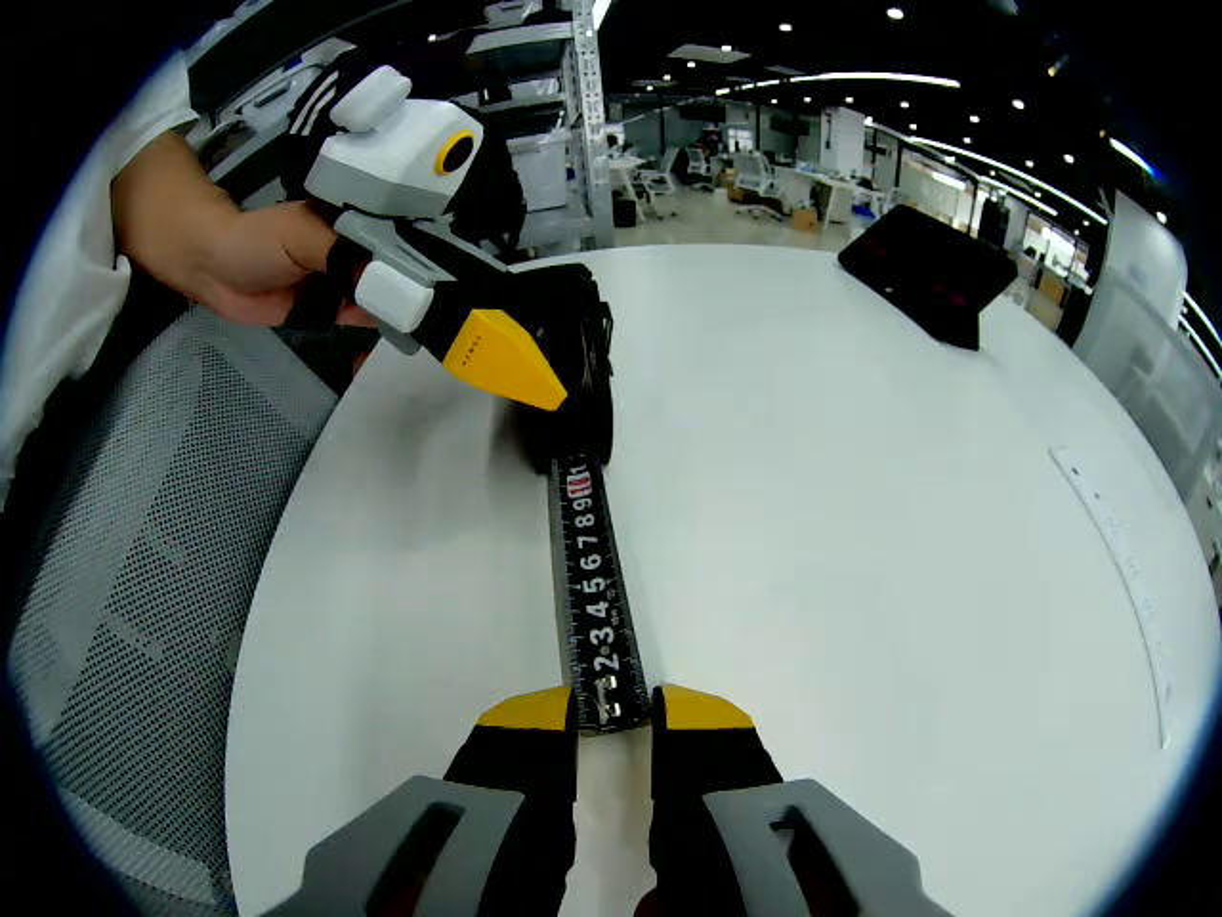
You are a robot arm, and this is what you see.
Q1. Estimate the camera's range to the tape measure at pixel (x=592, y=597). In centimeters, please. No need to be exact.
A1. roughly 13 centimeters

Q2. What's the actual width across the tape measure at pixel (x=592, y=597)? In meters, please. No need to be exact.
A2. roughly 0.02 meters

